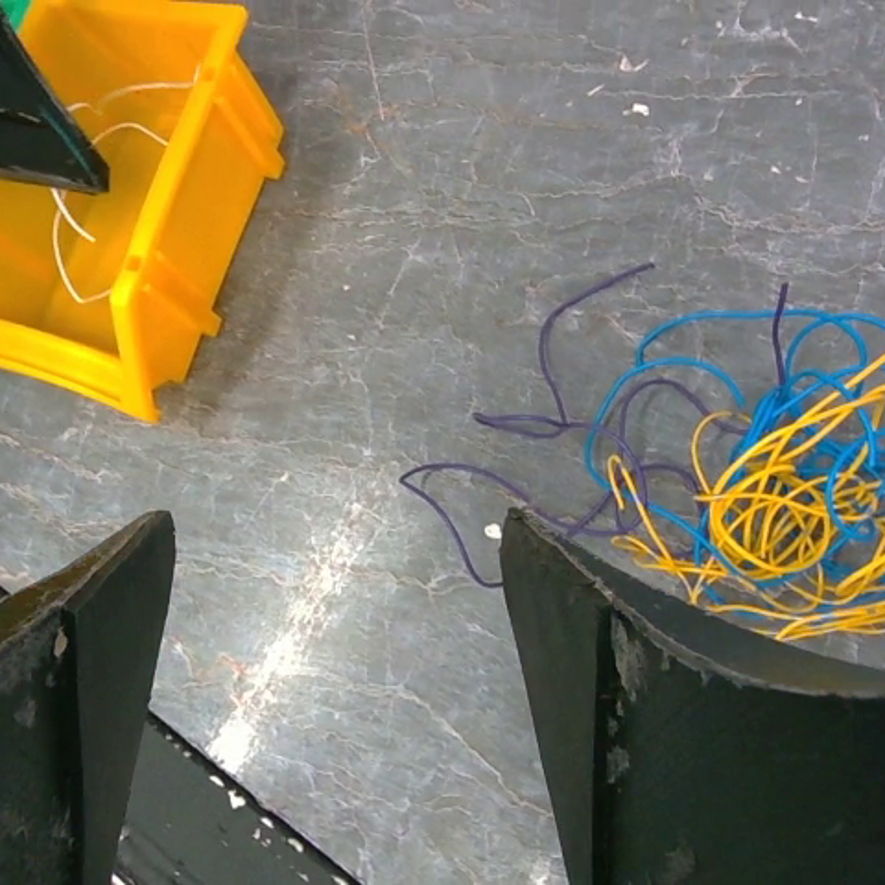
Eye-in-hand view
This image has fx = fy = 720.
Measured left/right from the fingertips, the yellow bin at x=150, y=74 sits 9 cm left.
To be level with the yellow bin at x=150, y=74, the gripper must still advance 30 cm.
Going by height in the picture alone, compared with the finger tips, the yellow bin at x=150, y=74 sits higher.
